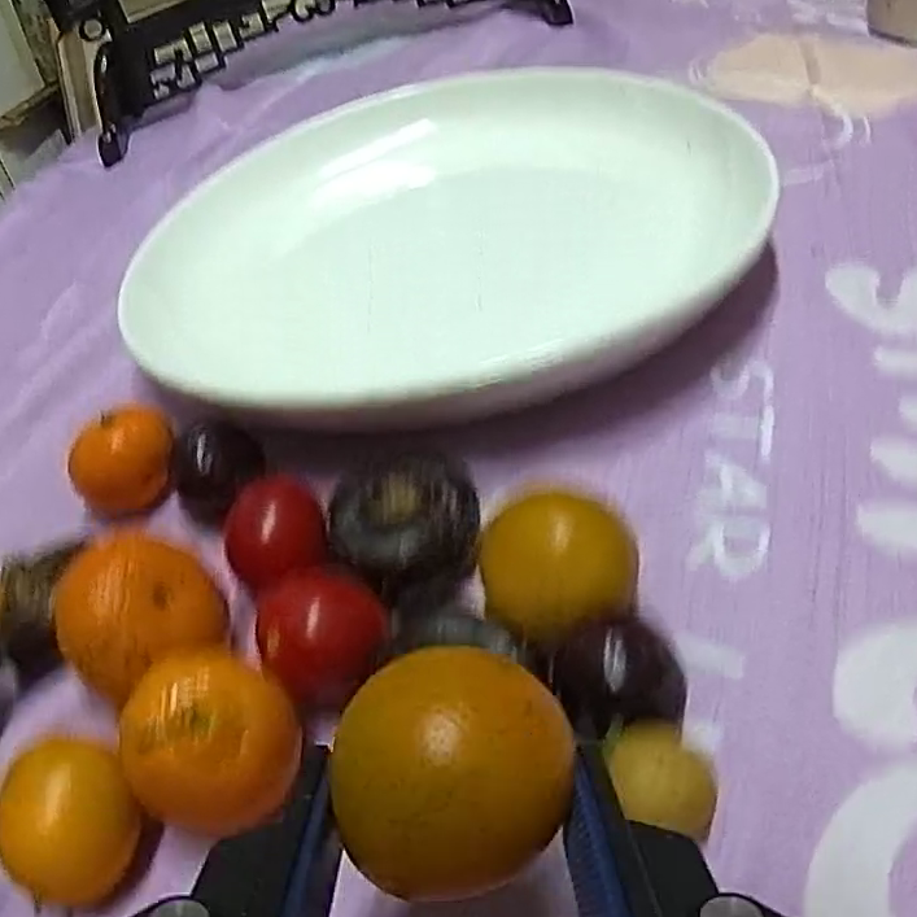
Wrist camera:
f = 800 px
Prompt: how wide would u say the orange located at x=454, y=774 is
Response: 3.2cm

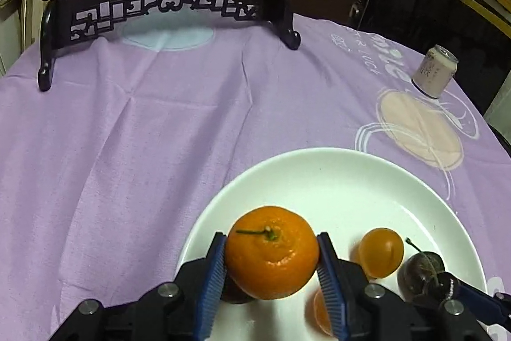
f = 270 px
Prompt: how wide would u say the large orange mandarin located at x=271, y=251 is
Response: 3.8cm

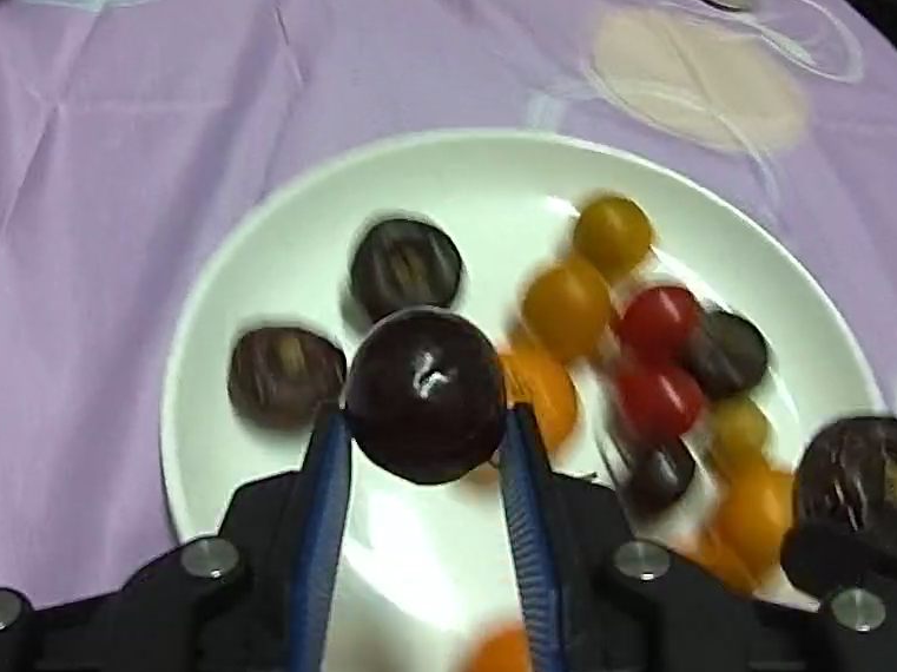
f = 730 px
Prompt: how wide would u say the smooth dark plum located at x=424, y=394 is
Response: 2.7cm

